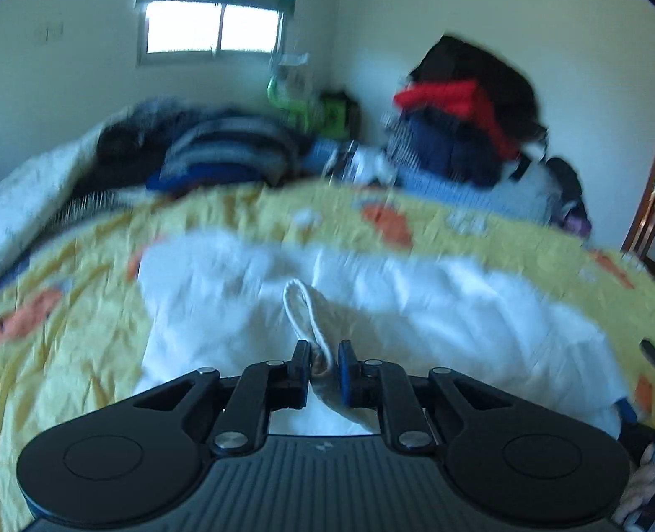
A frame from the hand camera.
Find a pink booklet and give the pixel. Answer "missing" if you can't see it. missing
which is nearer, the yellow patterned bedspread at column 76, row 329 or the point at column 203, row 27
Answer "missing" if you can't see it. The yellow patterned bedspread at column 76, row 329
